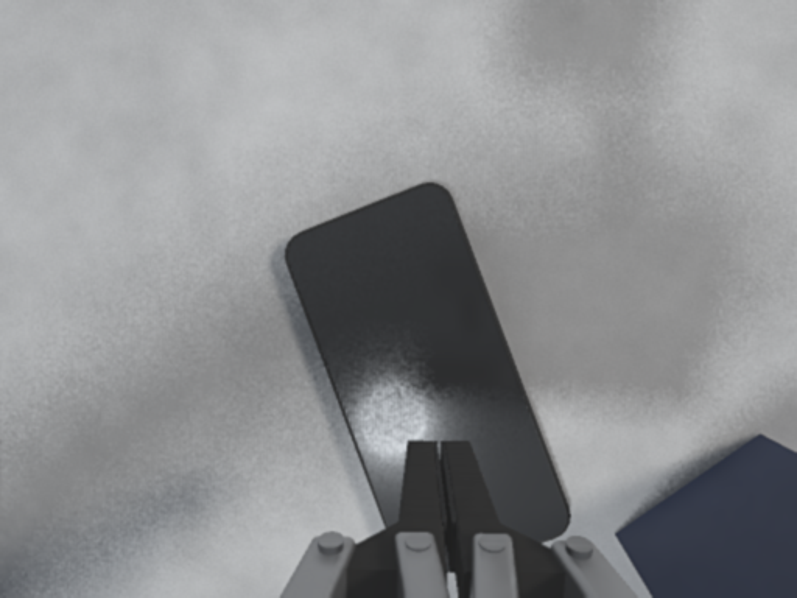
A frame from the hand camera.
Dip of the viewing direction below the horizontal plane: 83 deg
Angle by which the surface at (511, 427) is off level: 0 deg
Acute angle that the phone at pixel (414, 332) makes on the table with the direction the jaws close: 68 deg
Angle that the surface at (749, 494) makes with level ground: 90 deg
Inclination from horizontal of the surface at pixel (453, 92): 0 deg
